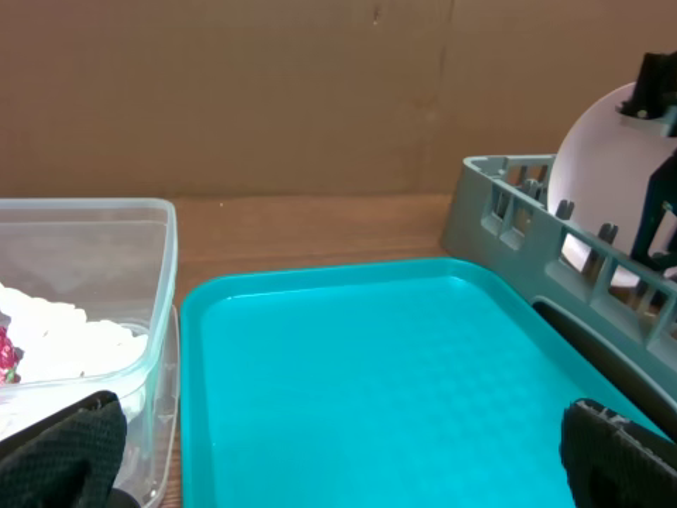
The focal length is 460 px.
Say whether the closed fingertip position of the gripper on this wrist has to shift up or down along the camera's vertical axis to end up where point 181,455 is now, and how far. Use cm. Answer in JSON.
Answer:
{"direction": "down", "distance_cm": 8.0}

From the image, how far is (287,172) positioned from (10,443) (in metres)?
0.560

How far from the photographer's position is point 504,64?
0.609 metres

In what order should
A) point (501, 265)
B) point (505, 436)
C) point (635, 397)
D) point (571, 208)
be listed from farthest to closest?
point (501, 265), point (571, 208), point (635, 397), point (505, 436)

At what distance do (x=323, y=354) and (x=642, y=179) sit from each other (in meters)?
0.330

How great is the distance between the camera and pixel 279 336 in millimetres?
367

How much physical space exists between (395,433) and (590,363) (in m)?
0.177

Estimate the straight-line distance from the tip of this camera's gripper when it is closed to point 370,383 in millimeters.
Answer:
246

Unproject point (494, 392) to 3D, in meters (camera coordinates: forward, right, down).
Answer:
(0.333, 0.115, 0.102)

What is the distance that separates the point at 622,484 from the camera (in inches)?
2.96

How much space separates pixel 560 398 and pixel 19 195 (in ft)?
2.012

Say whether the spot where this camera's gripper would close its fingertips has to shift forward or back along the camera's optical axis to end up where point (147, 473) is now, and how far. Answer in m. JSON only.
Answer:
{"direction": "forward", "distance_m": 0.142}

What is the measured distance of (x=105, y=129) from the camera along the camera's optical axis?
1.752ft

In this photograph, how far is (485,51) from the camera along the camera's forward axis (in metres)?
0.594

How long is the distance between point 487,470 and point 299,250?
11.55 inches

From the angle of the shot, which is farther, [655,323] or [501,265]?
[501,265]

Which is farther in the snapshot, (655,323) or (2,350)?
(655,323)

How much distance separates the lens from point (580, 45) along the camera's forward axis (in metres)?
0.622

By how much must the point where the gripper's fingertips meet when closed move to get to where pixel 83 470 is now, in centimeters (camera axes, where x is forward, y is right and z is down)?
(-1.3, -4.6, 0.5)

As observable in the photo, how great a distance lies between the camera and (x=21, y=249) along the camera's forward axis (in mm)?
320

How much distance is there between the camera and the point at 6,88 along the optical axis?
491 millimetres

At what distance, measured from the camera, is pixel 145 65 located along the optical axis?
20.10 inches

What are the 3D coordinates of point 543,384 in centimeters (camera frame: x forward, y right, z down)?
(34.5, 15.7, 10.0)

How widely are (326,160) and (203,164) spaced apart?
0.158 meters

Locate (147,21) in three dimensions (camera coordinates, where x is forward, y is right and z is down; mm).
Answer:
(489, -204, -248)

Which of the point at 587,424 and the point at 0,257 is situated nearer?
the point at 587,424

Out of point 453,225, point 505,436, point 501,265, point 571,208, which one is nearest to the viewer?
point 505,436
